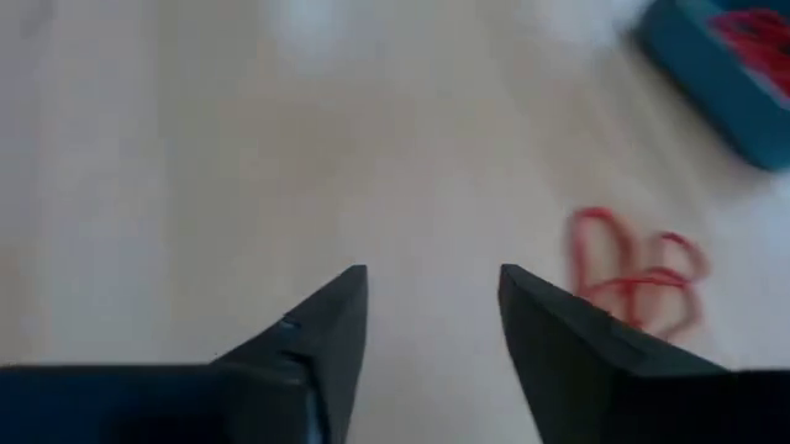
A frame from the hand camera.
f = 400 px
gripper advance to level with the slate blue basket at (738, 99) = 152 mm
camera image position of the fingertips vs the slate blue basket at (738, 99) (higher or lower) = lower
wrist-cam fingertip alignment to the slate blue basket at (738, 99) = right by 195 mm / up by 41 mm
